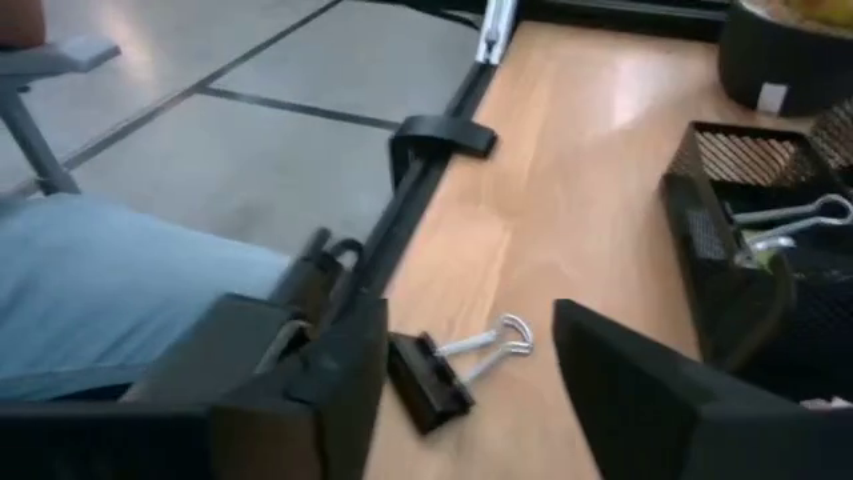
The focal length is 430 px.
Q: How far left or right should I steer the arm to line up with the organizer at (x=771, y=306)? No need to be exact.
A: right 96 mm
Q: Could you estimate how far the organizer at (x=771, y=306) is from the camera? No need to be exact.
A: 132 mm
Q: Camera-to-black binder clip at (x=436, y=398) range? No need to be exact.
A: 147 mm
Q: What vertical jog, in the gripper's own frame, puts the fingertips in line with the black binder clip at (x=436, y=398)? No need to be exact.
A: down 46 mm
Q: L/R offset to the black binder clip at (x=436, y=398) from the tips? No need to be exact.
A: left 8 mm
